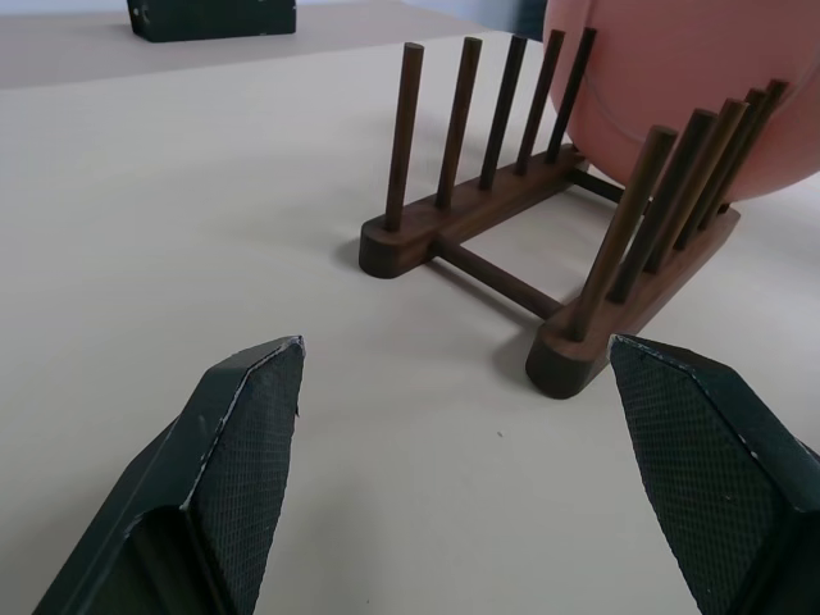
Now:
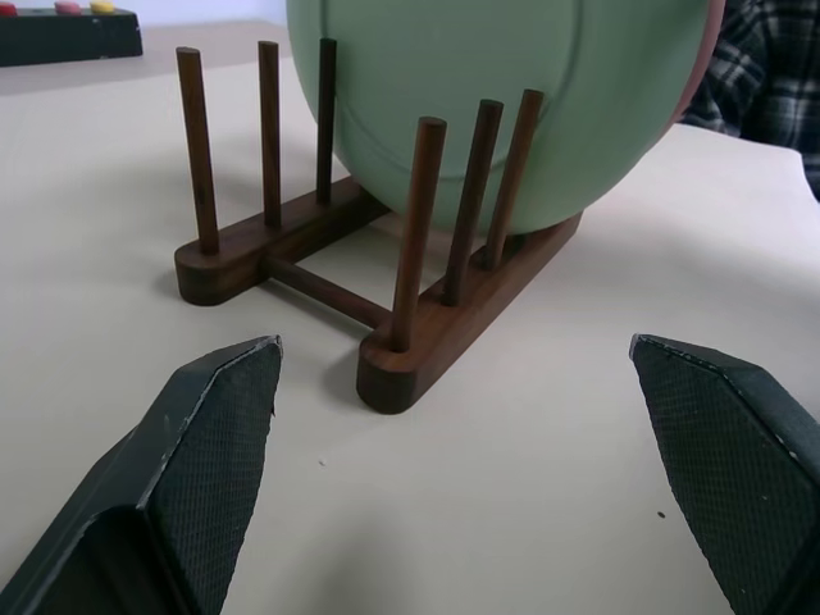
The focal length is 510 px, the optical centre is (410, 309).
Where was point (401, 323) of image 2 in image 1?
[584, 318]
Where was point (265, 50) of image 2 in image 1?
[471, 46]
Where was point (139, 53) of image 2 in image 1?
[293, 30]
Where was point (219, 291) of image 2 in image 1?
[398, 266]
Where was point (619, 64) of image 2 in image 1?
out of view
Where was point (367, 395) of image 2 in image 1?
[538, 378]
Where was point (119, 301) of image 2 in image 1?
[309, 265]
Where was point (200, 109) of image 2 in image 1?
[412, 98]
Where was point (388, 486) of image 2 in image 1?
[563, 464]
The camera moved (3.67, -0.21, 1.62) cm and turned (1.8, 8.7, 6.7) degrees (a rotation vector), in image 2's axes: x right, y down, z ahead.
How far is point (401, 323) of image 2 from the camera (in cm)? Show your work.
Match in image 1: (584, 318)
Lens distortion: small
With the camera's turn undone = (584, 318) rotated by (-1.8, -8.7, -6.7) degrees = (502, 318)
Disparity in x = 502 - 401 = 101 px
Pixels from centre = 502 - 410 = 92 px
Depth = (focal length · move right - pixels from centre · move ahead) / disparity = (510 · 3.67 - 92 · 1.62) / 101 = (1871.7 - 149.04) / 101 = 1722.66 / 101 = 17.1 cm
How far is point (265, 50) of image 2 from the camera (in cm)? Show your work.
Match in image 1: (471, 46)
Lens distortion: small
With the camera's turn undone = (471, 46) rotated by (-1.8, -8.7, -6.7) degrees = (364, 66)
Disparity in x = 364 - 265 = 99 px
Pixels from centre = 364 - 410 = -46 px
Depth = (focal length · move right - pixels from centre · move ahead) / disparity = (510 · 3.67 - (-46) · 1.62) / 99 = (1871.7 - (-74.52)) / 99 = 1946.22 / 99 = 19.7 cm
